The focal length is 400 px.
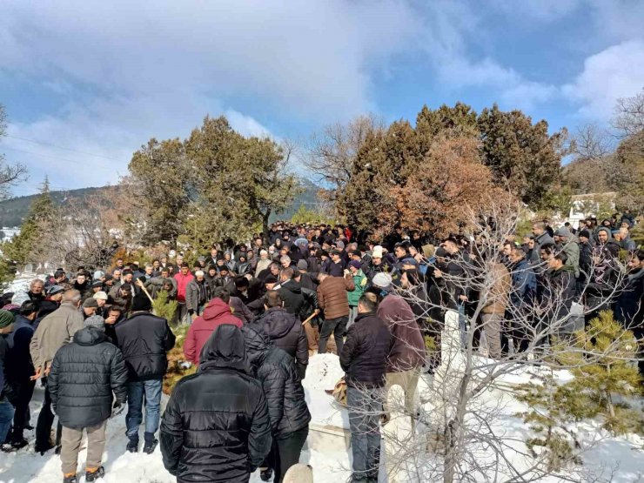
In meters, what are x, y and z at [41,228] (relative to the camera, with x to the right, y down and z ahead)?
(-15.74, -0.73, 22.61)

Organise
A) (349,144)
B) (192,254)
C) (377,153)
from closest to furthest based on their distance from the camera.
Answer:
1. (192,254)
2. (377,153)
3. (349,144)

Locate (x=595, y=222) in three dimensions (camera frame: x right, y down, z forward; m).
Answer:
(8.36, -0.58, 12.31)

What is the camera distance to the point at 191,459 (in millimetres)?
2688

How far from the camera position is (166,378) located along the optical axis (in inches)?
231

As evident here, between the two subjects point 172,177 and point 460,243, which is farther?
point 172,177

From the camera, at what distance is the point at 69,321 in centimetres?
493

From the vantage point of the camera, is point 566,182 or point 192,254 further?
point 566,182

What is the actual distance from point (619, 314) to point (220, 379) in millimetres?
6288

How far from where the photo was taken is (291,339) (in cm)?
446

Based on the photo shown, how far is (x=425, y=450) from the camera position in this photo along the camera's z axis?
3184mm

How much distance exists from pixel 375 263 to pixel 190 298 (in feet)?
13.6

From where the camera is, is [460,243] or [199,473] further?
[460,243]

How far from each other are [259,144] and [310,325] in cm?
1551

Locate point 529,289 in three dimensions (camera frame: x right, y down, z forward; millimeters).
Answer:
(3314, 764, 6438)

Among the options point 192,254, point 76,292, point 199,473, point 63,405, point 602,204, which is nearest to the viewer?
point 199,473

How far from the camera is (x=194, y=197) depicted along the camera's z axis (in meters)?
20.5

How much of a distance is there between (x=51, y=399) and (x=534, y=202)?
1130 inches

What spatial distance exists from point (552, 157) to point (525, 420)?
87.3 ft

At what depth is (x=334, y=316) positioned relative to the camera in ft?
21.9

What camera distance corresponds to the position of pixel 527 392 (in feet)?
15.5

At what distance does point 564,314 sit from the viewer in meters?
5.77

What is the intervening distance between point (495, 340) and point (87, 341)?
511 cm
